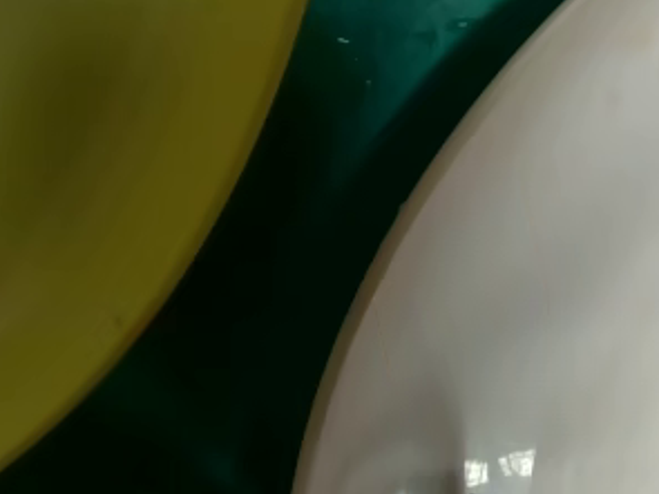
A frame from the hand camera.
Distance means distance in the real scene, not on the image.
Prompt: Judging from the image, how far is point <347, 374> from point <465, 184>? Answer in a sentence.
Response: A string stretched from point <347, 374> to point <465, 184> would measure 28 mm.

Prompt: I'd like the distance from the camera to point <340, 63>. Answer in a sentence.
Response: In camera coordinates, point <340, 63> has a depth of 86 mm.

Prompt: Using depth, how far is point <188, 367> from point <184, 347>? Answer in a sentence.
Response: The direct distance between point <188, 367> and point <184, 347> works out to 3 mm.

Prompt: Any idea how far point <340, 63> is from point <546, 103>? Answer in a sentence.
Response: A straight line from point <340, 63> to point <546, 103> would be 25 mm long.

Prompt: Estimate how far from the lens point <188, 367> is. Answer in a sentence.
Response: Judging by eye, point <188, 367> is 94 mm from the camera.

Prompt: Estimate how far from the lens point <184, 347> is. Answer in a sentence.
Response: In this image, the depth of point <184, 347> is roughly 93 mm.

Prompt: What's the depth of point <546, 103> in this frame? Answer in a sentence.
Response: Point <546, 103> sits 87 mm from the camera.

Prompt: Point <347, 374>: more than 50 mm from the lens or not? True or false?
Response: True

